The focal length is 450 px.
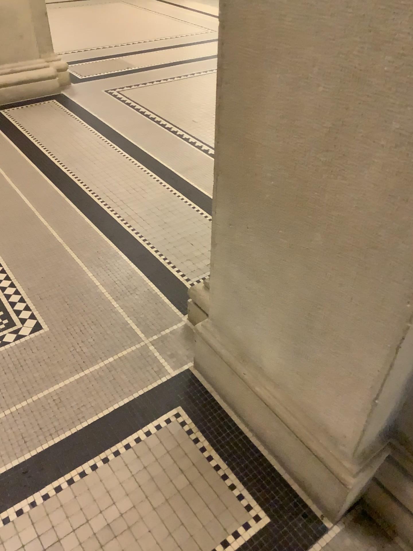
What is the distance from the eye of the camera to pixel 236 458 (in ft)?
4.84

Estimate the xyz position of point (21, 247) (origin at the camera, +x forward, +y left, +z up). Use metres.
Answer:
(2.35, 0.96, 0.11)

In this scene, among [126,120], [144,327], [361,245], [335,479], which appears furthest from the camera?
[126,120]

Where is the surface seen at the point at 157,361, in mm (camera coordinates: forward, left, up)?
(1792, 192, -363)

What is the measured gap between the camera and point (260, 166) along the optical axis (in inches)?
42.1

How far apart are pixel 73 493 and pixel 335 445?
797 mm

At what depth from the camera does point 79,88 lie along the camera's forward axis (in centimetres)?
435

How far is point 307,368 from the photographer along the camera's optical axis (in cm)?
121

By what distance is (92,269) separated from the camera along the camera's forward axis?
2.23m

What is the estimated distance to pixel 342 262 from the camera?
3.18 feet

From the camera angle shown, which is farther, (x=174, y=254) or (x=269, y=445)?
(x=174, y=254)

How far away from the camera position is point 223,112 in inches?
43.3

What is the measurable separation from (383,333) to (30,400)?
1.25m

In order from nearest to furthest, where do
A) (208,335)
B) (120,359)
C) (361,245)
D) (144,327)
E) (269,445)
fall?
(361,245) → (269,445) → (208,335) → (120,359) → (144,327)

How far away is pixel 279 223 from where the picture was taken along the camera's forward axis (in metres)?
1.09

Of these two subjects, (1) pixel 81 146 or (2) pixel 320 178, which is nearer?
(2) pixel 320 178

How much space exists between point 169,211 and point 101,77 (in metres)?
2.69

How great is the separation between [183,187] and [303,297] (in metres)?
1.90

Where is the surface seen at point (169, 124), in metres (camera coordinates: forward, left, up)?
(3.70, 0.29, 1.18)

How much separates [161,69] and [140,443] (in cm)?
442

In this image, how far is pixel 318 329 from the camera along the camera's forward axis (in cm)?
112

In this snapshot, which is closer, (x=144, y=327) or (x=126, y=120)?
(x=144, y=327)

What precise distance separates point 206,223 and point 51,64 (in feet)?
8.20
